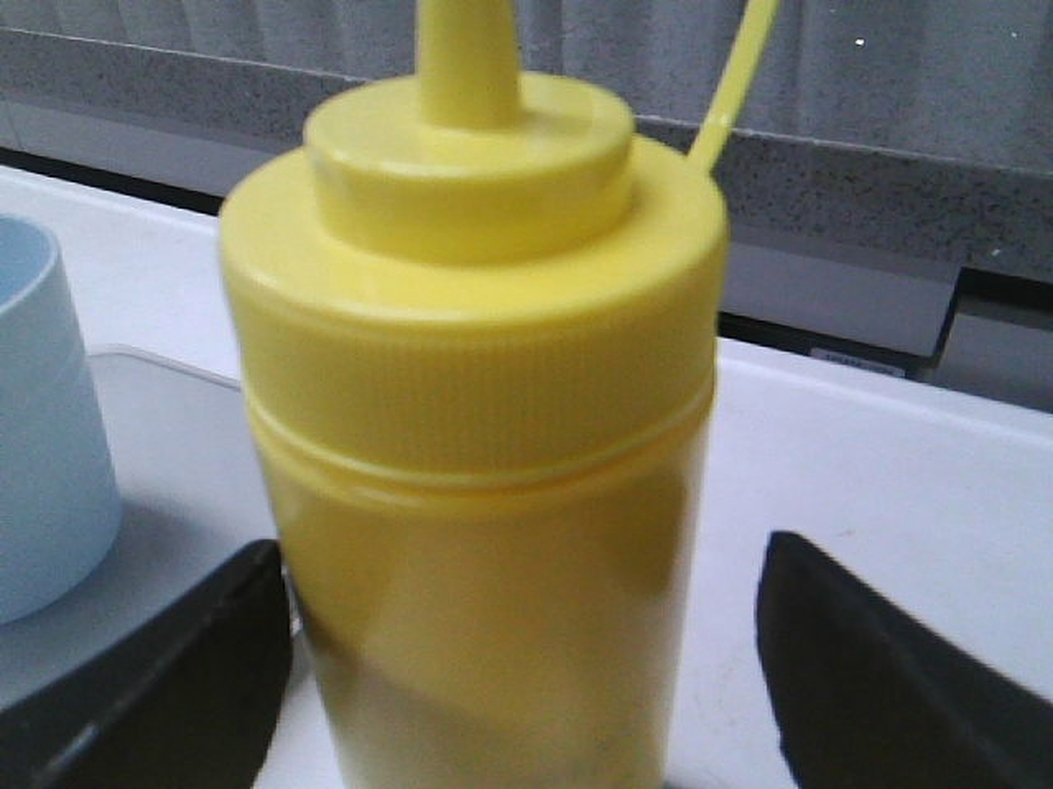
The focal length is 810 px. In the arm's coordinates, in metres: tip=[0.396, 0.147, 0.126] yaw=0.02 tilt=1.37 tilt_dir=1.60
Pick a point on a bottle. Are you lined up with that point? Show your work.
Bottle: at (479, 378)
Going straight down, the gripper lands at: (542, 597)
Gap right in the image ≈ -0.005 m
Gap up in the image ≈ -0.015 m, after correcting for the viewing angle (in raw pixels, the point is above the landing spot)
Image right, in the arm's axes = (cos(yaw), sin(yaw)) = (cos(0.02), sin(0.02)) = (1.000, 0.020)
Image up, in the arm's axes = (-sin(yaw), cos(yaw)) = (-0.020, 1.000)
Move = gap right · image right + gap up · image up = -0.005 · (1.000, 0.020) + (-0.015) · (-0.020, 1.000) = (-0.005, -0.015) m
Goal = tip + move = (0.396, 0.147) + (-0.005, -0.015) = (0.391, 0.132) m
Length of the move = √((-0.005)² + (-0.015)²) = 0.016 m
Lined up (within 0.02 m)? 0.016 < 0.02, so yes
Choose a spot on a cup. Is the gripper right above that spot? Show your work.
Cup: at (41, 477)
Going straight down, the gripper lands at: (542, 597)
Gap right in the image ≈ -0.114 m
Gap up in the image ≈ 0.062 m
Image right, in the arm's axes = (cos(yaw), sin(yaw)) = (cos(0.02), sin(0.02)) = (1.000, 0.020)
Image up, in the arm's axes = (-sin(yaw), cos(yaw)) = (-0.020, 1.000)
Move = gap right · image right + gap up · image up = -0.114 · (1.000, 0.020) + 0.062 · (-0.020, 1.000) = (-0.115, 0.060) m
Goal = tip + move = (0.396, 0.147) + (-0.115, 0.060) = (0.281, 0.207) m
Length of the move = √((-0.115)² + 0.060²) = 0.130 m
Lined up (within 0.02 m)? 0.130 ≥ 0.02, so no
